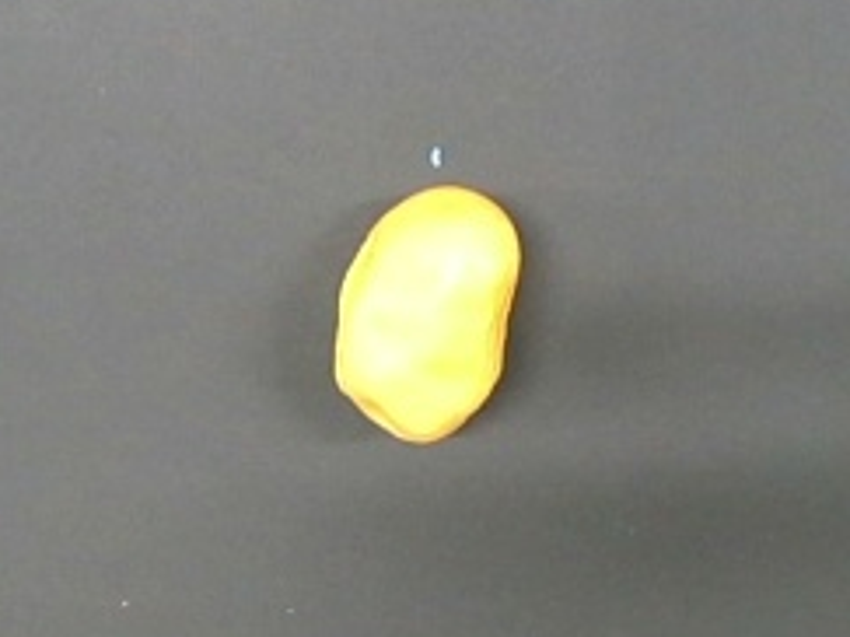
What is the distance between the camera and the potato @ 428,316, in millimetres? 479 mm
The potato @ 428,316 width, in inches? 2.5 in
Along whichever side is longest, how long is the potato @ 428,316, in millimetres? 93 mm
